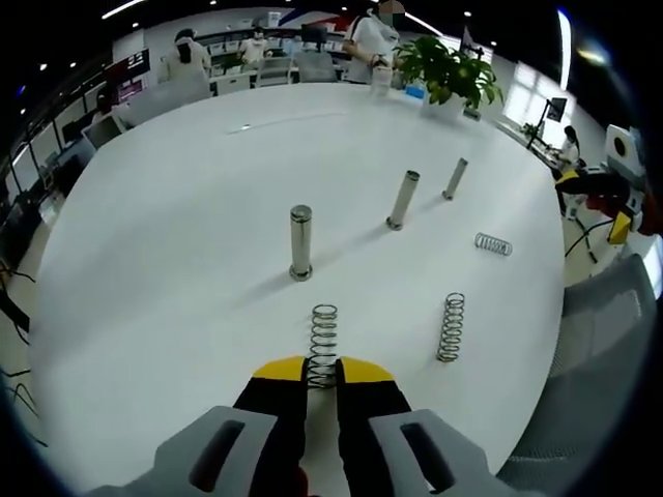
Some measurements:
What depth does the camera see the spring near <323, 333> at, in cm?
about 13.2 centimeters

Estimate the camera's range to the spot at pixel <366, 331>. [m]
about 0.135 meters

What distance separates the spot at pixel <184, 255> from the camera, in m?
about 0.160 meters

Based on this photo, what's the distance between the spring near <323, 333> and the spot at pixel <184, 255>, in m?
about 0.132 meters

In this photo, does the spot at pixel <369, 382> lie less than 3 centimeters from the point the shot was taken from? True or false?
false

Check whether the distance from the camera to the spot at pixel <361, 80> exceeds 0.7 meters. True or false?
true

